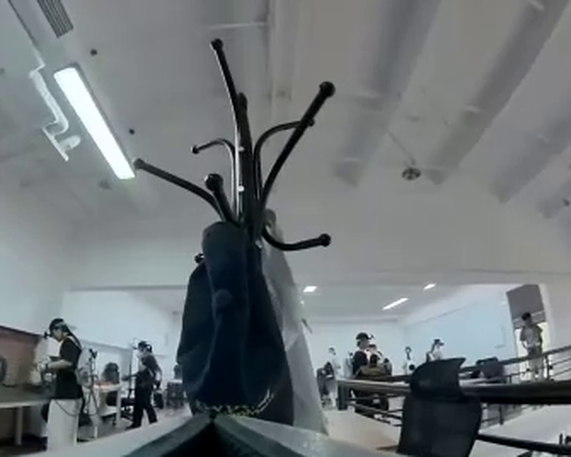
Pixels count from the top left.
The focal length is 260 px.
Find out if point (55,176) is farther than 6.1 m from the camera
nope
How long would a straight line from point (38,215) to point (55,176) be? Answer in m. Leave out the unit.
0.62
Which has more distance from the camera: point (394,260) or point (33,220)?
point (394,260)
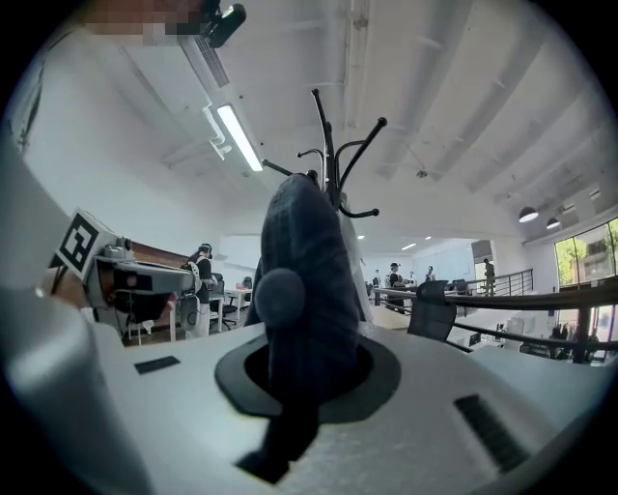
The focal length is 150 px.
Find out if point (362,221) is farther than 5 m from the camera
nope
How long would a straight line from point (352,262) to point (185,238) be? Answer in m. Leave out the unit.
3.37
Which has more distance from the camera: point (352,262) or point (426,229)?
point (426,229)
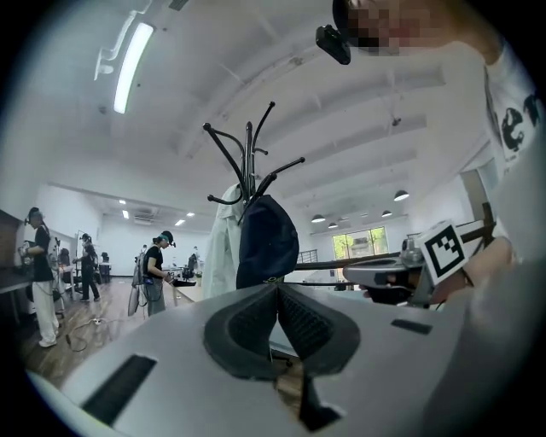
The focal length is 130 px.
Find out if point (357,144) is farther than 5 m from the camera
nope
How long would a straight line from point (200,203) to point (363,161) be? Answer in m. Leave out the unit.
5.08
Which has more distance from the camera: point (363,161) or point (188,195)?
point (363,161)
